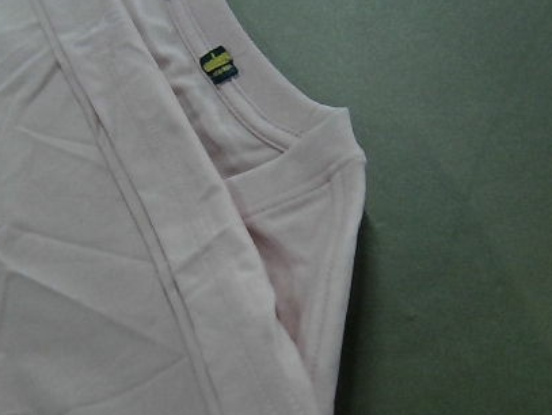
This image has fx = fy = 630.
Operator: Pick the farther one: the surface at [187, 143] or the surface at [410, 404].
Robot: The surface at [187, 143].
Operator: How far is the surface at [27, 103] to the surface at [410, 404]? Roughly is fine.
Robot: About 20 centimetres.
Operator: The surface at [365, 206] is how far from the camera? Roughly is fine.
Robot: About 24 centimetres.
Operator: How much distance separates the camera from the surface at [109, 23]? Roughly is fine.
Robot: About 28 centimetres.
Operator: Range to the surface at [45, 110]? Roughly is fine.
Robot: About 27 centimetres.
